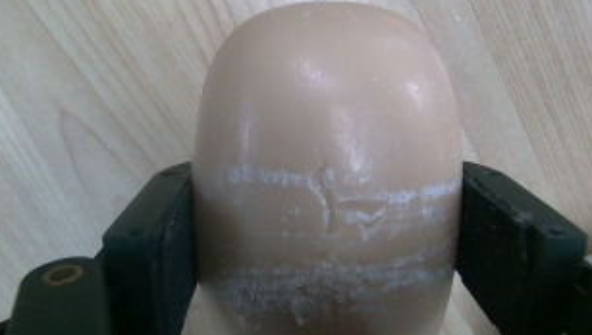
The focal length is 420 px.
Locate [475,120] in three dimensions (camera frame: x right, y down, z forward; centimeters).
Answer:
(6.1, -1.6, 14.1)

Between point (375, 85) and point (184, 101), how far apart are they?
3.08 inches

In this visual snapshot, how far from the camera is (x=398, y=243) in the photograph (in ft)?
0.24

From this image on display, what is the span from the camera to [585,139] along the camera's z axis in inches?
5.71

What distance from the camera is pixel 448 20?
5.34 inches

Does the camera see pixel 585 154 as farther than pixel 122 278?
Yes

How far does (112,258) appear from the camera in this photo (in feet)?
0.22

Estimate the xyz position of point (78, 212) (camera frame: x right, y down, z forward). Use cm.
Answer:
(-7.0, 1.5, 13.6)

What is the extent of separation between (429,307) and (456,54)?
90 mm

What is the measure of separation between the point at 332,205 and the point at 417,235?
1.8 centimetres

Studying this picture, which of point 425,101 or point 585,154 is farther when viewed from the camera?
point 585,154

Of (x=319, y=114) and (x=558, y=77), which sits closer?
(x=319, y=114)

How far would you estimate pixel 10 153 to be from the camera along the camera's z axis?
0.13 metres

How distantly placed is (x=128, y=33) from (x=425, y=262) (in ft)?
0.35

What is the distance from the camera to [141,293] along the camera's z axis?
0.07 metres

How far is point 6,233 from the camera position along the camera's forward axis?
0.14 metres

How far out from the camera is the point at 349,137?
7.1 cm

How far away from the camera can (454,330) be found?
0.15 metres

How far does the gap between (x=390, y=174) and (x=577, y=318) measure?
0.127ft

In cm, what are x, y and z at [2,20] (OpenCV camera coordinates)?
(-8.7, -4.4, 12.6)
